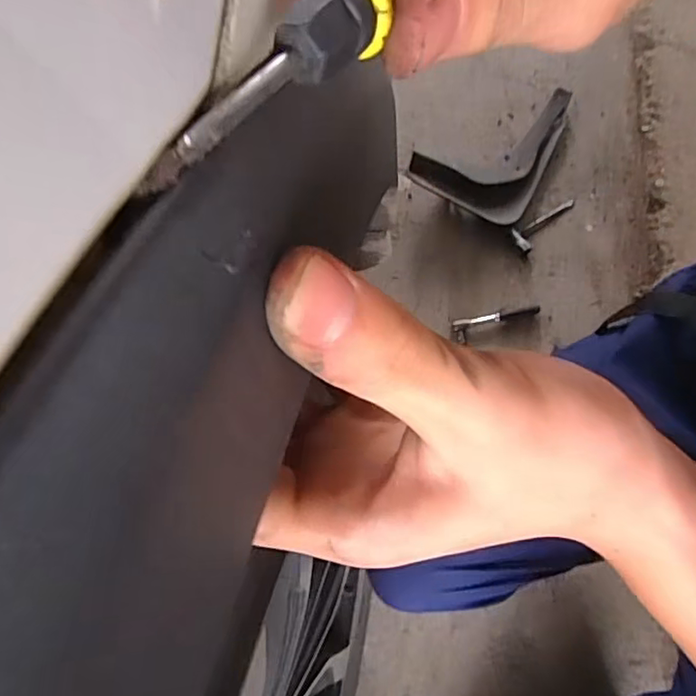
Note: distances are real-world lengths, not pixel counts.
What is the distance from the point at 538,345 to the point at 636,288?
19.2cm

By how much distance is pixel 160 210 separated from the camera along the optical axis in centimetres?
8.4

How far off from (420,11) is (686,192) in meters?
1.046

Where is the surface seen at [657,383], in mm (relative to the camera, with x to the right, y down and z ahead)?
(269, 31, 484)

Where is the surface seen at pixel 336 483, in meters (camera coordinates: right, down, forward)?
(-0.003, 0.038, 0.162)

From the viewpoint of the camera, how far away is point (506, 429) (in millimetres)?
140

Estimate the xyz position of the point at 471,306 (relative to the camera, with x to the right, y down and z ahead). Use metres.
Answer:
(0.199, -0.064, 0.918)

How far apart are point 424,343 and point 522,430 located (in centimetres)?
3.6

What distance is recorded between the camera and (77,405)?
7.0cm

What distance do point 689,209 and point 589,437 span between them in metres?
0.982

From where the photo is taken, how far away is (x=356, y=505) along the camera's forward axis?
6.22 inches

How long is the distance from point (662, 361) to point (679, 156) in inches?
26.43

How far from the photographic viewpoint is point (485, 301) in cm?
92.4

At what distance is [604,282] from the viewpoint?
3.059 ft

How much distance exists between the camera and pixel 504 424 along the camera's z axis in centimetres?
13.9

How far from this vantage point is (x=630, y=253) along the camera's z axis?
945 millimetres

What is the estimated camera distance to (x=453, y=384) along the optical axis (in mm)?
132
